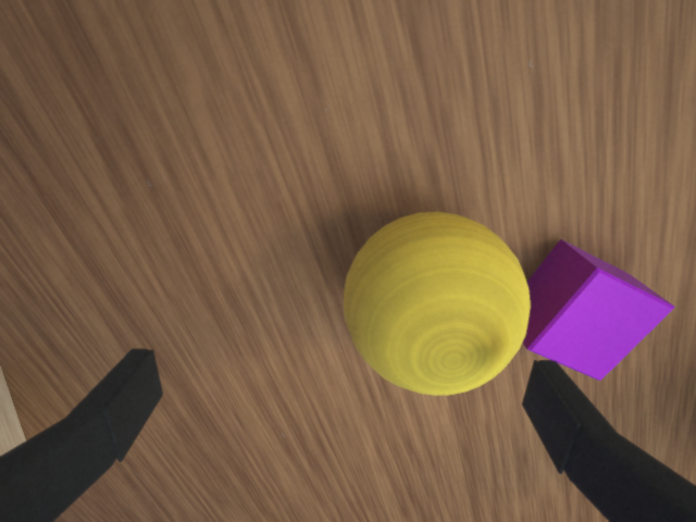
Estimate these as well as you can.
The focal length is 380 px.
Which sits in front relative to the camera, the block near (x=588, y=311) or the ball near (x=436, y=303)?
The ball.

Which of point (x=200, y=360) or point (x=367, y=331) is the shorter distance from the camera?
Point (x=367, y=331).

How far does point (x=23, y=27) lie from the point of view of this shot? No need to be exact.
Approximately 135 millimetres.

How far do you reckon the ball near (x=436, y=303) is from point (x=435, y=435)? No need to be exact.
Approximately 145 millimetres.

What is the depth value of point (x=82, y=223)? No need to be exact.
Approximately 167 millimetres.

Distance of point (x=435, y=435) from the lens? No need to be exact.
Approximately 224 millimetres.

